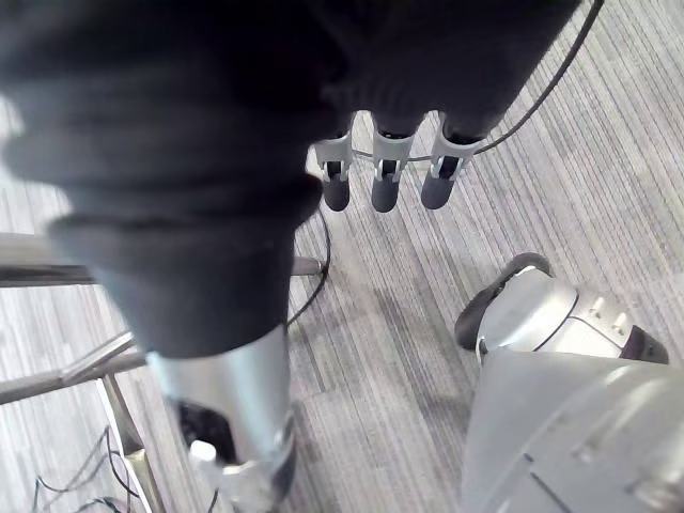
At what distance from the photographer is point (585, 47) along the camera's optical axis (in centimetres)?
50.7

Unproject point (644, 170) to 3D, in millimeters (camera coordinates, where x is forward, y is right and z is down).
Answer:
(483, 465, -143)

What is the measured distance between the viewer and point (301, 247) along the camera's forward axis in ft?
2.08

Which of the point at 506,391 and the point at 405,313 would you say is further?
the point at 405,313

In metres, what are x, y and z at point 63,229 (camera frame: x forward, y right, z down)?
(0.060, -0.050, -0.007)

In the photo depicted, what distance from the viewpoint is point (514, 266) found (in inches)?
18.10

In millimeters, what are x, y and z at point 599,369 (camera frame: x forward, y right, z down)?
(175, 143, 56)

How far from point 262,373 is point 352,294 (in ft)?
1.69

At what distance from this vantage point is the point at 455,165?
141mm

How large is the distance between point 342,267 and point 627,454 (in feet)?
1.64

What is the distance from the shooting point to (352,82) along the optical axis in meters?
0.06

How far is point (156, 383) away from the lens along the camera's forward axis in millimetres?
735

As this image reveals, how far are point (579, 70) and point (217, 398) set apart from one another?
0.69 meters

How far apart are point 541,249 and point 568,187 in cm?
10.4

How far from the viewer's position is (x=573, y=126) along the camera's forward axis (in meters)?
0.51

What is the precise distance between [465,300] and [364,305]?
171mm

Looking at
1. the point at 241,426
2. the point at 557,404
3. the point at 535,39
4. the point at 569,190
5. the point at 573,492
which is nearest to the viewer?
the point at 535,39

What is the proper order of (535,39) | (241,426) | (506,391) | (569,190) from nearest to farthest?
(535,39) < (241,426) < (506,391) < (569,190)

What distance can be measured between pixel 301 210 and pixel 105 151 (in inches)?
1.26

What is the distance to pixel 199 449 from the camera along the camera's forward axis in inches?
3.73

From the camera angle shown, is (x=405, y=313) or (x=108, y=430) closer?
(x=405, y=313)

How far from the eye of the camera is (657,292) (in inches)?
18.61

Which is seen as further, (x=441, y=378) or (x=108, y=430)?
(x=108, y=430)
